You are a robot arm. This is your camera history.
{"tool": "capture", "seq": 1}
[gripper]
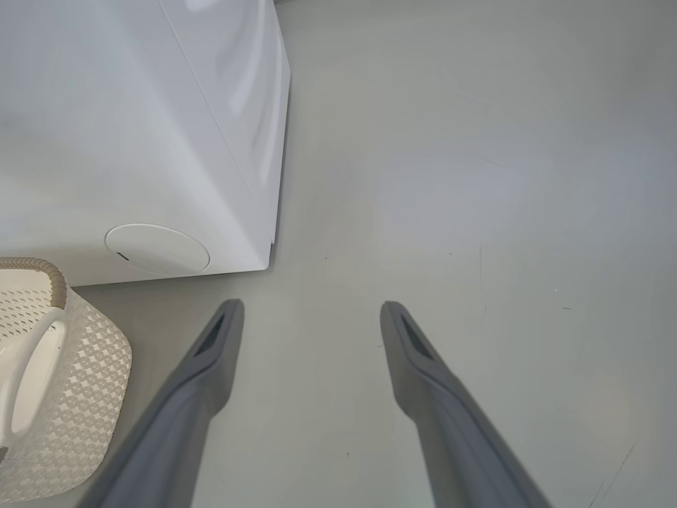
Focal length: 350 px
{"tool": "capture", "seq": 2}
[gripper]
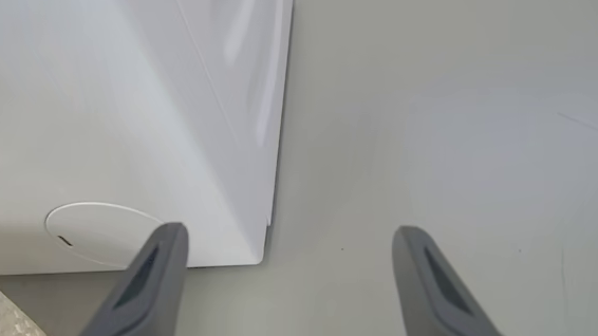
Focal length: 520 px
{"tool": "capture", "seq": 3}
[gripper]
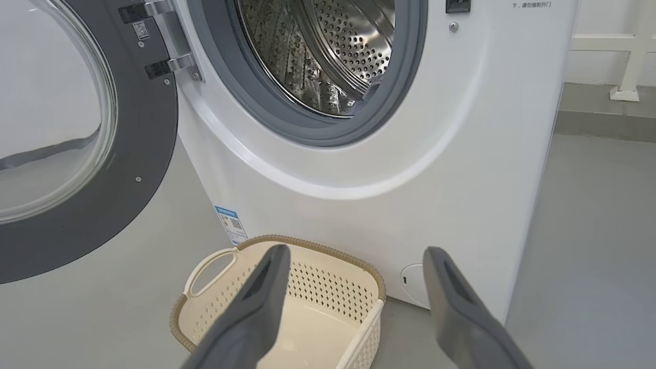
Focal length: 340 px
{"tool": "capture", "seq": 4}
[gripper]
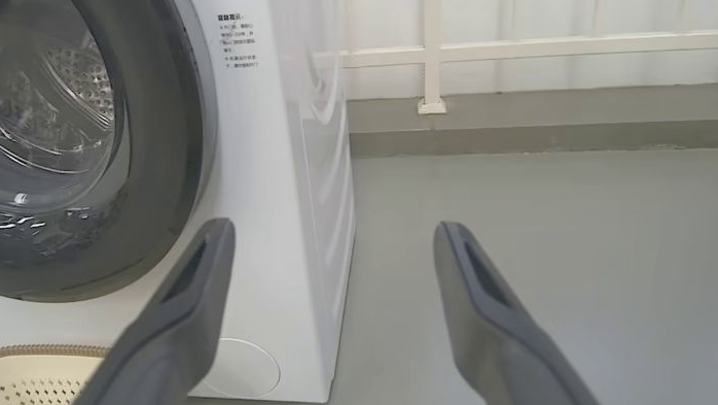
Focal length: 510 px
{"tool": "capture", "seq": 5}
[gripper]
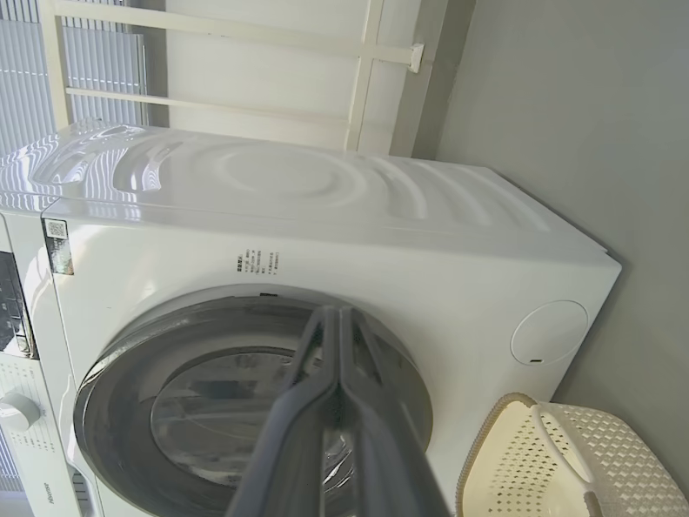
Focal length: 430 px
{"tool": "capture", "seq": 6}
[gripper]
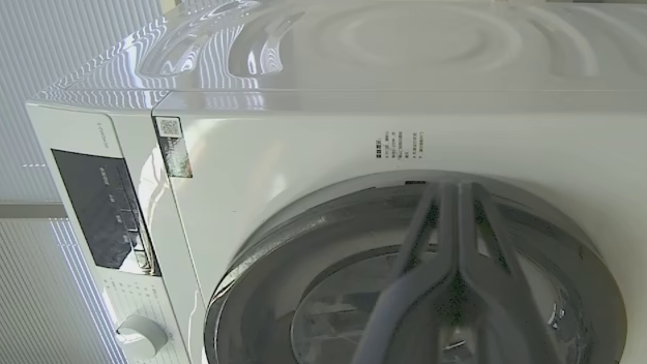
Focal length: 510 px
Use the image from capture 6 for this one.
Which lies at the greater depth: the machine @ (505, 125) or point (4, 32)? point (4, 32)
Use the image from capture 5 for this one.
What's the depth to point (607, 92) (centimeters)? 61.2cm
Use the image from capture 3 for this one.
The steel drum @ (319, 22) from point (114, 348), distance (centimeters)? 73.5cm
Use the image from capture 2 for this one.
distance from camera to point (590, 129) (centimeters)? 47.0cm
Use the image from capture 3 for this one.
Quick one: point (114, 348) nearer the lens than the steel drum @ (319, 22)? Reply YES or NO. YES
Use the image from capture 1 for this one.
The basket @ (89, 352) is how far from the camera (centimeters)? 30.7cm
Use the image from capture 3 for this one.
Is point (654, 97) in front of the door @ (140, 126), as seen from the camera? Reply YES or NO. NO
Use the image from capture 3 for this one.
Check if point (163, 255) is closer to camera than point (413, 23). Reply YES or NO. NO
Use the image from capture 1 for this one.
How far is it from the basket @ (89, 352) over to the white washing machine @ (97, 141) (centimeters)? 20.6cm
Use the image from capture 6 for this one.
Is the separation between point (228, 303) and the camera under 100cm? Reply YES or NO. YES
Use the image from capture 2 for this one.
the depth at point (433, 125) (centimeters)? 51.3cm
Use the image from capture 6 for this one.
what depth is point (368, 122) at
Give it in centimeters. 46.2cm
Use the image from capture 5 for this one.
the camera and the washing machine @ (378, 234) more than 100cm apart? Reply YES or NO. NO
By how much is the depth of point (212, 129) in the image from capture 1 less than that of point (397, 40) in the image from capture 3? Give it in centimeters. 6.1cm
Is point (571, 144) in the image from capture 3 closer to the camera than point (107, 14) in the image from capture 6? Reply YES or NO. YES
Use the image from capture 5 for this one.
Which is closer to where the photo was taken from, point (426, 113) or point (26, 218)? point (26, 218)
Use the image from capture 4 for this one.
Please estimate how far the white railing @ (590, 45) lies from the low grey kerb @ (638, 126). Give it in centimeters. 21.5cm
